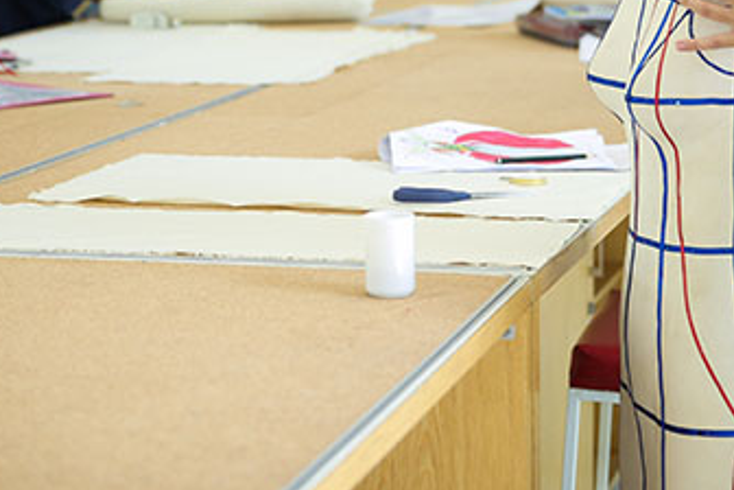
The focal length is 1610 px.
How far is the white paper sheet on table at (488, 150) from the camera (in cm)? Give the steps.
Edges: (378, 148), (627, 148)
Real size ≈ 36.5 cm
Apparent size = 627 - 378 = 249 px
Depth = focal length × real size / apparent size = 1610 × 36.5 / 249 = 236.0 cm
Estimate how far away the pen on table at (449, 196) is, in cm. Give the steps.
Edges: (391, 194), (505, 194)
Real size ≈ 14.6 cm
Apparent size = 505 - 391 = 114 px
Depth = focal length × real size / apparent size = 1610 × 14.6 / 114 = 206.2 cm
